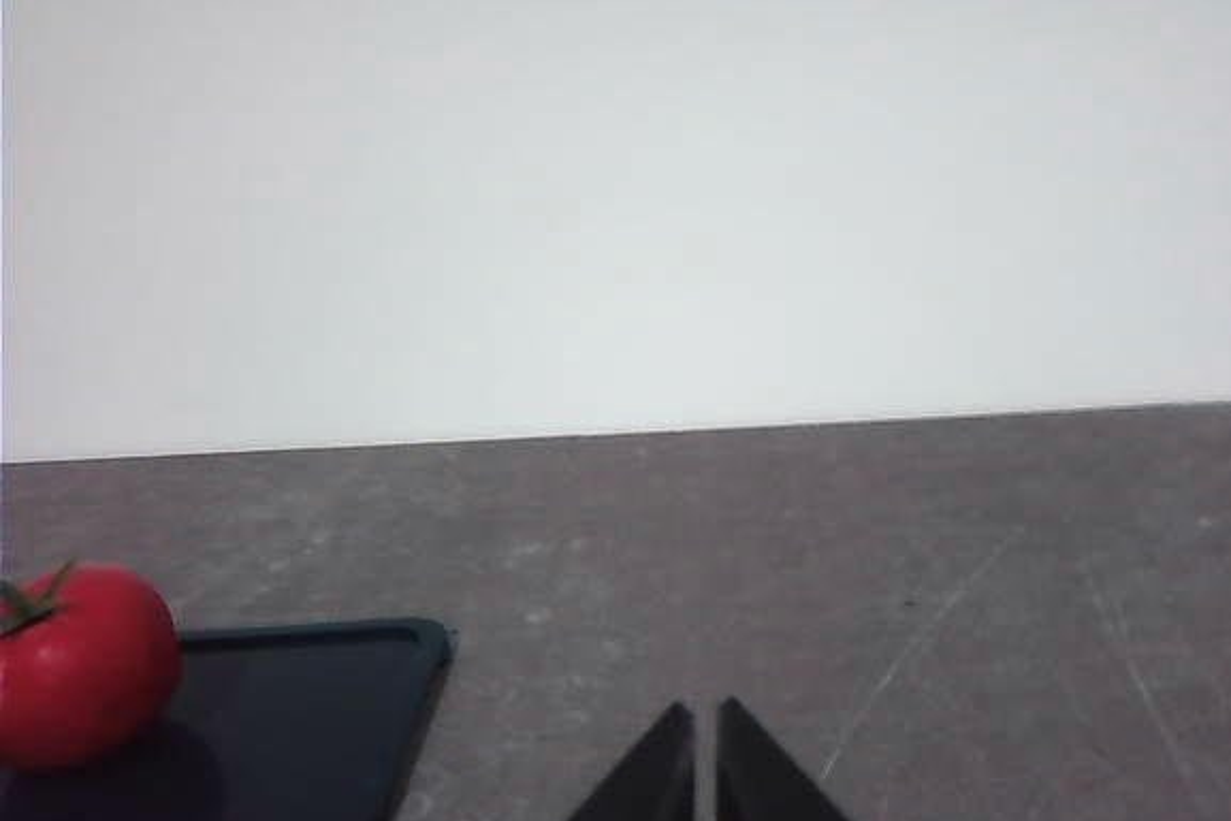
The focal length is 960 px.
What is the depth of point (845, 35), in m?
0.639
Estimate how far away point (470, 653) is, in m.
0.455
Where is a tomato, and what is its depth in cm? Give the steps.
Location: (88, 649)
Edges: (90, 564), (90, 758)
Apparent size = 758 − 564 = 194 px
Physical size ≈ 7.6 cm
Distance from the camera = focal length × physical size / apparent size = 960 × 7.6 / 194 = 37.6 cm
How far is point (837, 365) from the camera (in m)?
0.728
